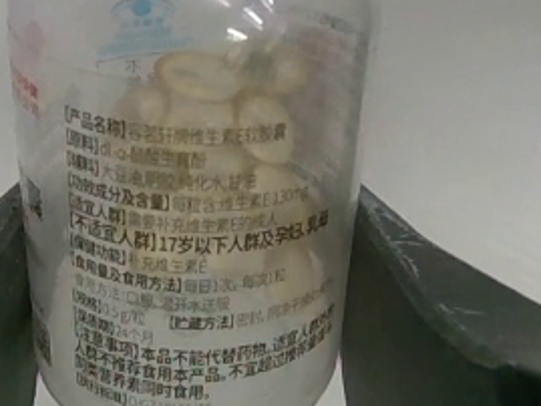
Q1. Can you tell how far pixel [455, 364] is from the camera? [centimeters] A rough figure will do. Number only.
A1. 7

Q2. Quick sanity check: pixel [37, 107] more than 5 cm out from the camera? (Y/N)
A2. Y

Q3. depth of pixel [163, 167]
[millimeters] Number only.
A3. 96

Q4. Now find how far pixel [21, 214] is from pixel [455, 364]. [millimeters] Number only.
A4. 74

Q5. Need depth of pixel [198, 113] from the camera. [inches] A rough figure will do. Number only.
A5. 4

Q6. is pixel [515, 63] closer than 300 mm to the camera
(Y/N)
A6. N

